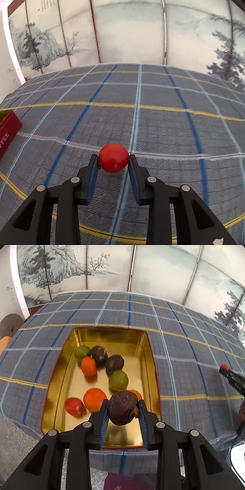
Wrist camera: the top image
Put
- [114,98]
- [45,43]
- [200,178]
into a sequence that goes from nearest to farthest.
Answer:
[200,178]
[114,98]
[45,43]

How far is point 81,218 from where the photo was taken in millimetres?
88

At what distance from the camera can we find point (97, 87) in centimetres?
30.7

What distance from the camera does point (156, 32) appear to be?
58.7cm

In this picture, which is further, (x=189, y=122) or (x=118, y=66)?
(x=118, y=66)

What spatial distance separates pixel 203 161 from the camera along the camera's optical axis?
130 mm

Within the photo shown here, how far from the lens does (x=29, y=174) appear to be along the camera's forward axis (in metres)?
0.121

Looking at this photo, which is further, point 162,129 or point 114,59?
point 114,59

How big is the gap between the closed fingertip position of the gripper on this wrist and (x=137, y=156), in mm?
36

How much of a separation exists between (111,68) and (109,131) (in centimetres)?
35.1

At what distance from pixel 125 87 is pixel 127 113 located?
0.109 meters

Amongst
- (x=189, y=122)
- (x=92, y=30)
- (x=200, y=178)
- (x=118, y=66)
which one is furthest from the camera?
(x=92, y=30)

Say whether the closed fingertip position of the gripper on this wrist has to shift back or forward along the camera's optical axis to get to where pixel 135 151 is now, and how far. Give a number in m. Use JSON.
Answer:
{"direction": "forward", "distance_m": 0.026}

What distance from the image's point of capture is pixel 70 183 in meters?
0.064

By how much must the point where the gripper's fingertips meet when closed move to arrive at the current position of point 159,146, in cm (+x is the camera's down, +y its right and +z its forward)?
(-0.9, 6.3, 3.0)

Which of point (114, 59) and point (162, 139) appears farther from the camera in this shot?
point (114, 59)

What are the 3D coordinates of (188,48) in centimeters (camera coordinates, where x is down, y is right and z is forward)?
(-50.0, 45.1, 57.1)

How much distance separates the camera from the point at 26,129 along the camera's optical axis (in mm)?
198

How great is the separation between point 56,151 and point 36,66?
159.4 cm

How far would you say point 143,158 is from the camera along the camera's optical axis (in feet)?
0.472

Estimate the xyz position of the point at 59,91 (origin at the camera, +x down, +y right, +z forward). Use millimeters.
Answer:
(-99, -194, 317)

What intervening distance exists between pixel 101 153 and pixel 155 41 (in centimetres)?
83.0

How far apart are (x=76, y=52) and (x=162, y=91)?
100.7 centimetres

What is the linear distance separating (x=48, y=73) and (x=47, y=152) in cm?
61.8

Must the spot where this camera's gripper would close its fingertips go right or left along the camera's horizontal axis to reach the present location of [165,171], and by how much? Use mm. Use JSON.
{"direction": "right", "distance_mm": 64}

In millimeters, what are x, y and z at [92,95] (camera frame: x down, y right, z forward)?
(-69, -75, 276)

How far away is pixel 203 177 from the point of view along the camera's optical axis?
11.3 cm
